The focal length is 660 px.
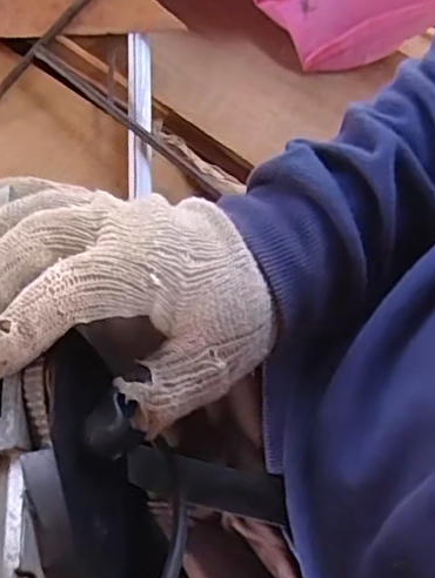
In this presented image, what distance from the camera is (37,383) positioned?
27.2 centimetres

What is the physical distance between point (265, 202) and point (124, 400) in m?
0.121

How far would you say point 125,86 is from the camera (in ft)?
1.986

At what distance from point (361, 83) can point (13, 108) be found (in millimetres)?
322

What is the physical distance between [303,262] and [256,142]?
31.0 cm

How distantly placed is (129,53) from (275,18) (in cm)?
14.1

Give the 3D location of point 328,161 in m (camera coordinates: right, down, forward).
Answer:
(0.053, -0.063, 0.336)

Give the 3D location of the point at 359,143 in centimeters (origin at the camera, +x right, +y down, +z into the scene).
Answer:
(6.7, -7.2, 33.7)

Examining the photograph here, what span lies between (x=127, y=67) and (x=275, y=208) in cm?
33.9

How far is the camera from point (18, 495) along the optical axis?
0.860 feet

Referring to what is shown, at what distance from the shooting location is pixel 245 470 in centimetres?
36.3

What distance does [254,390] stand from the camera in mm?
371

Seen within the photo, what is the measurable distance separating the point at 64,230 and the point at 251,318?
3.53 inches

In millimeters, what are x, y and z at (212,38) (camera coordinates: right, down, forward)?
(-7, -237, 625)

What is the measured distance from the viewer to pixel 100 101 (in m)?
0.570

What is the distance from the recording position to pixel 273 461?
361 mm

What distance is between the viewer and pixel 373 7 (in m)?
0.608

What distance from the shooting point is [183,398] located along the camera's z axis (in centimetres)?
28.5
